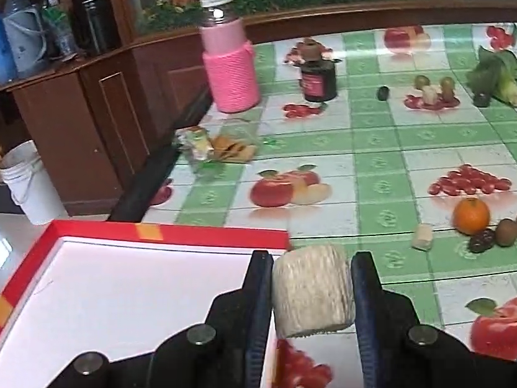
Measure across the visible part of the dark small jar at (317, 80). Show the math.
Actual size ≈ 9.4 cm
Edges: (317, 42), (318, 102)
Size in the image = sqrt((318 - 317)^2 + (102 - 42)^2) = 60 px
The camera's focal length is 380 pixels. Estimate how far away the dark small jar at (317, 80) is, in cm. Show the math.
Distance from the camera = focal length * actual size / size in the image = 380 * 9.4 / 60 = 59.5 cm
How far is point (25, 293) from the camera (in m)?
0.28
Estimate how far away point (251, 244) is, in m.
0.33
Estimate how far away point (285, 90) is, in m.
0.66
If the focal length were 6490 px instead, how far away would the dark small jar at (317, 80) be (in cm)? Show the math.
Distance from the camera = focal length * actual size / size in the image = 6490 * 9.4 / 60 = 1016.8 cm
